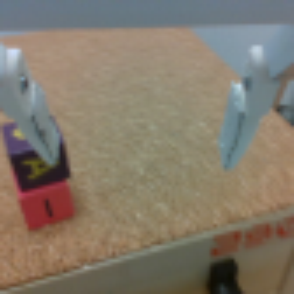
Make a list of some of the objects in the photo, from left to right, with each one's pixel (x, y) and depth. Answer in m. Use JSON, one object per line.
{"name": "purple block", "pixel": [29, 169], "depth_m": 0.243}
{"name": "red block", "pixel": [50, 204], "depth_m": 0.265}
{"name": "black plastic part", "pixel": [225, 274], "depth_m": 0.299}

